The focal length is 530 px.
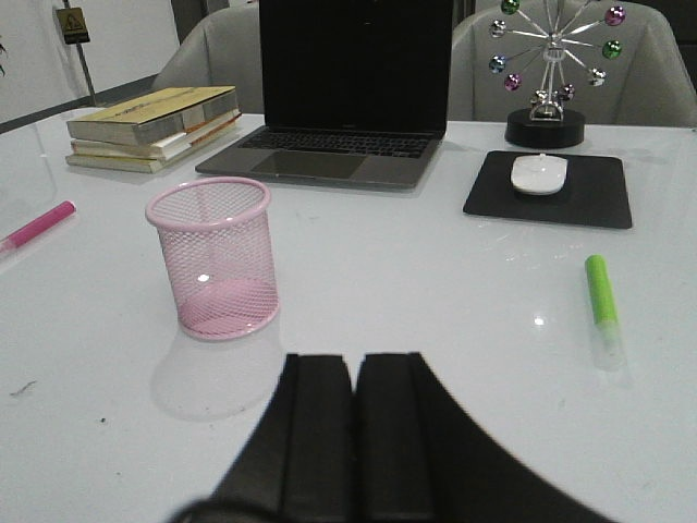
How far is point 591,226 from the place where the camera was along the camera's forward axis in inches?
20.82

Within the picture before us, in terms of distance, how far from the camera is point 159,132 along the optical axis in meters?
0.741

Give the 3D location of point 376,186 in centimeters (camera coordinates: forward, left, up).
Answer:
(64.5, -3.8, 7.5)

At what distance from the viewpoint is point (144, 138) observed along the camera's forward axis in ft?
2.372

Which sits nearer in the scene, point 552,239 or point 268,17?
point 552,239

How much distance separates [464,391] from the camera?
0.346m

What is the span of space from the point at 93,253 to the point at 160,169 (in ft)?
0.780

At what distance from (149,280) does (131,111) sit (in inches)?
15.46

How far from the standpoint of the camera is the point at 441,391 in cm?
9.9

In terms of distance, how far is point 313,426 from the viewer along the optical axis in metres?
0.090

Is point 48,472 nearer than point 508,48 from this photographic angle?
Yes

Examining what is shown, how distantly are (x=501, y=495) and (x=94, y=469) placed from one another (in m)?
0.306

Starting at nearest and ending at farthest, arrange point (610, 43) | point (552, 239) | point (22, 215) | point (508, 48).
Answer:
point (552, 239), point (22, 215), point (610, 43), point (508, 48)

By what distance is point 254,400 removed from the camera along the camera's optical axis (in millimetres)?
351

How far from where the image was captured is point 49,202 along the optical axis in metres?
0.671

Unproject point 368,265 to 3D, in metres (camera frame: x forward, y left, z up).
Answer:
(0.491, -0.022, -0.015)

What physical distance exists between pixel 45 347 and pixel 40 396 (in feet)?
0.188
